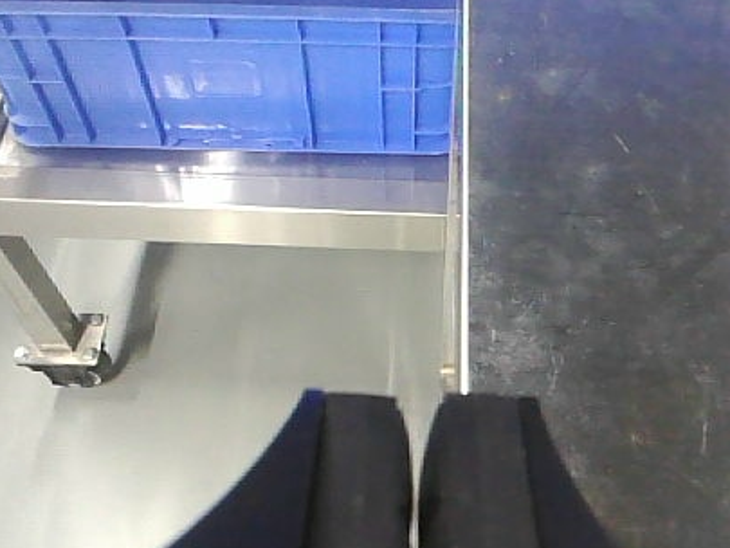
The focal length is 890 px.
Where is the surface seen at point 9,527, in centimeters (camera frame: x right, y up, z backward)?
(-41.5, -29.6, -107.3)

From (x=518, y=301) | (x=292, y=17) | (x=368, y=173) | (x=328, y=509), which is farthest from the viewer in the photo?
(x=368, y=173)

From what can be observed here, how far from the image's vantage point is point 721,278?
272 mm

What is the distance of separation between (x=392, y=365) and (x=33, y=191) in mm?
525

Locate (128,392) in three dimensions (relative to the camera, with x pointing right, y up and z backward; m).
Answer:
(-0.303, -0.152, -1.165)

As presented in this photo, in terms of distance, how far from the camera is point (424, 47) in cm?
70.5

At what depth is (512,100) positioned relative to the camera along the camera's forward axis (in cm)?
31.6

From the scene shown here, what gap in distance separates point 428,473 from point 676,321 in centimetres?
18.2

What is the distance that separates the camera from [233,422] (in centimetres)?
113.4

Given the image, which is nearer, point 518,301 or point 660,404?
point 660,404

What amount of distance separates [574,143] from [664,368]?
0.088 m

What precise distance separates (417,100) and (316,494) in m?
0.690

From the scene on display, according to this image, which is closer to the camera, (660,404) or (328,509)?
(328,509)

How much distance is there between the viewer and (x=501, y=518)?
0.094 metres

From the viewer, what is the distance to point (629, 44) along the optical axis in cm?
32.9

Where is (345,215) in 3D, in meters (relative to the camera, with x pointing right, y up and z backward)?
(-0.017, 0.052, -0.785)

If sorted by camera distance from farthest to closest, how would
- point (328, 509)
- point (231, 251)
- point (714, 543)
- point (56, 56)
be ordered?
point (231, 251) → point (56, 56) → point (714, 543) → point (328, 509)

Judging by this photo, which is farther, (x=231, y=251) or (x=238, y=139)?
(x=231, y=251)

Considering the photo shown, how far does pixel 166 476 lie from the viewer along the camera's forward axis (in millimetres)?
1098

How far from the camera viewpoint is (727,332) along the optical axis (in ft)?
0.857

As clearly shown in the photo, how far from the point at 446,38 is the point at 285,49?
130 mm

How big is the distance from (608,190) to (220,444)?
2.948 feet

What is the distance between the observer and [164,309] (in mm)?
1232
